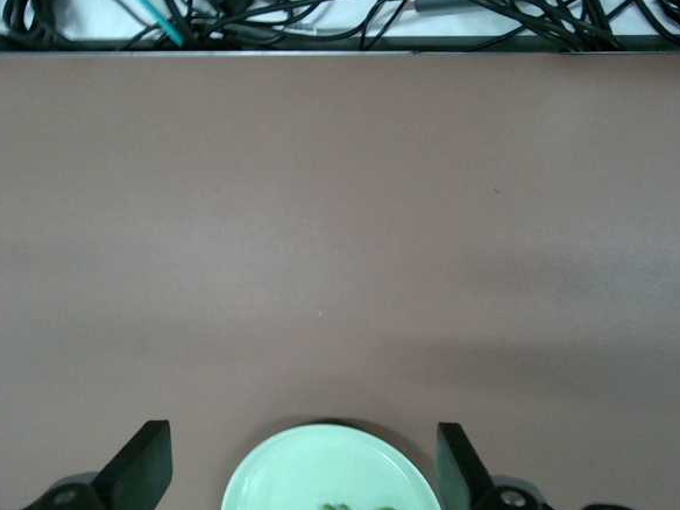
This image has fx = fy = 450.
**Question:** How far back from the lens is the green plate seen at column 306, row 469? [meters] Round it. Leave out the unit.
**Answer:** 0.42

